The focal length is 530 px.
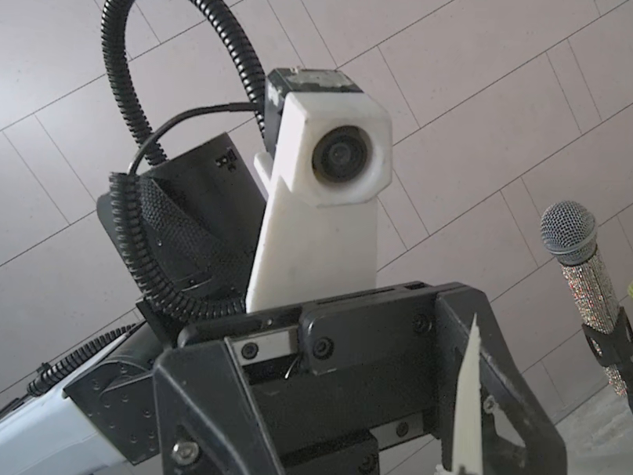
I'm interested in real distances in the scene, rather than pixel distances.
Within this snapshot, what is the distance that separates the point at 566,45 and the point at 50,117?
2.184ft

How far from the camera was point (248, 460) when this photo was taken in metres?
0.160

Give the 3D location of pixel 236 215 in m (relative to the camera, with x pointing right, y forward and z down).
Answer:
(-0.037, 0.284, -0.011)

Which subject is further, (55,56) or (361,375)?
(55,56)

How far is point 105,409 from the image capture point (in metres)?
0.316

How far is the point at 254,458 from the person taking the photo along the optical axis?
161 millimetres

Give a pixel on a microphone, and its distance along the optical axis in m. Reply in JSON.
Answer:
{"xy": [594, 285], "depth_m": 0.442}

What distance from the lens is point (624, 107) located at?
2.286 feet

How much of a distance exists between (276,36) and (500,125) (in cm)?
32.0

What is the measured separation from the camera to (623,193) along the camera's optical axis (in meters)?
0.722

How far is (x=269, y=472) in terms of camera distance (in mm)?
157

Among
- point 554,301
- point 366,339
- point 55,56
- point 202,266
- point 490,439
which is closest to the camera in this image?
point 490,439

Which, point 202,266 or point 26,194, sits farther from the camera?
point 26,194

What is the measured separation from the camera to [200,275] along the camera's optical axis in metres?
0.283

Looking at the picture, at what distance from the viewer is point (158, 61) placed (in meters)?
0.696

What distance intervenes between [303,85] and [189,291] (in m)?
0.122

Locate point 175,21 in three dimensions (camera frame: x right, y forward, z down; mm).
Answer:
(-161, 687, -245)

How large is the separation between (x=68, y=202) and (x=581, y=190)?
2.234ft
